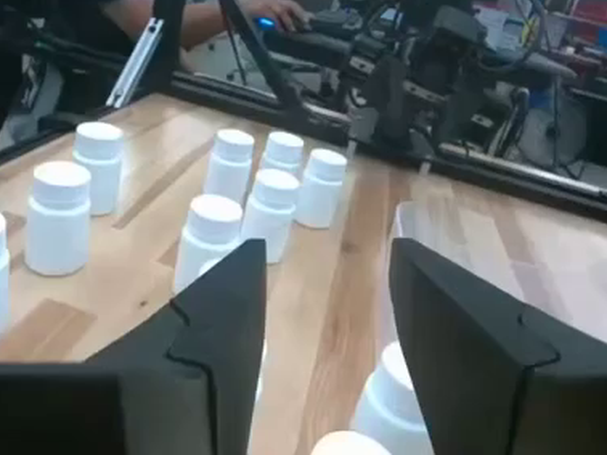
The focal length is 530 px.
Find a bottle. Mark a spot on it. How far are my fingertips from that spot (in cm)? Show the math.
Where the fingertips would meet: at (328, 260), depth ≈ 10.9 cm
Bottle: at (58, 203), depth ≈ 33.6 cm
Forward = object depth - fingertip depth = 33.6 - 10.9 = 22.7 cm
Right of the fingertips ≈ -15.1 cm
Down from the fingertips ≈ 0.2 cm
Total distance = sqrt(forward^2 + right^2 + down^2) = sqrt(22.7^2 + (-15.1)^2 + 0.2^2) = 27.3 cm
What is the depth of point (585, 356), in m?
0.060
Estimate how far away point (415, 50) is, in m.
0.550
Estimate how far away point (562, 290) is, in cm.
51.0
